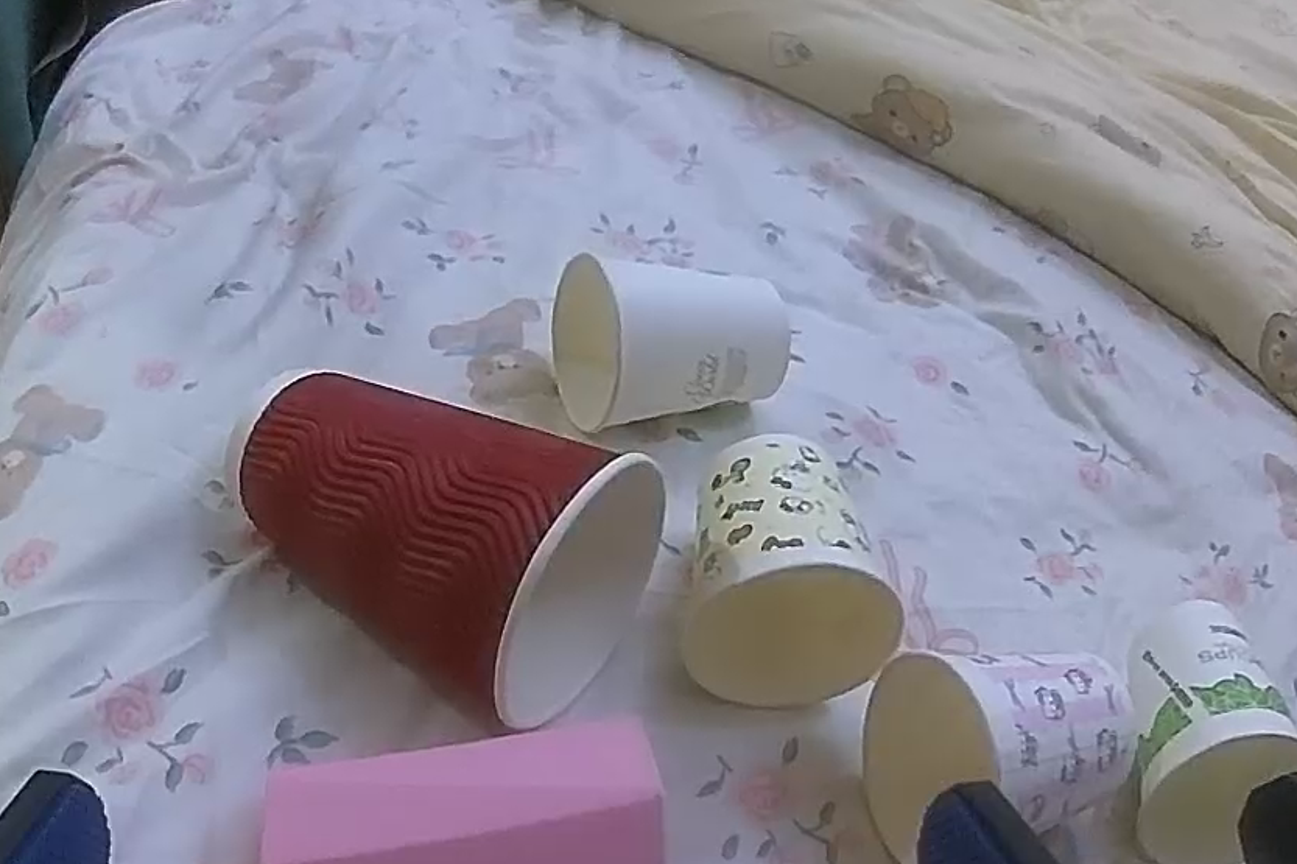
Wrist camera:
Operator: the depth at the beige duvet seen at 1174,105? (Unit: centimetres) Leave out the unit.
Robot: 56.0
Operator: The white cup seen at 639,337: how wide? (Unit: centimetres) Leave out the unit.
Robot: 5.7
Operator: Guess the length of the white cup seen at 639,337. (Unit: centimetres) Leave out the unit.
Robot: 9.6
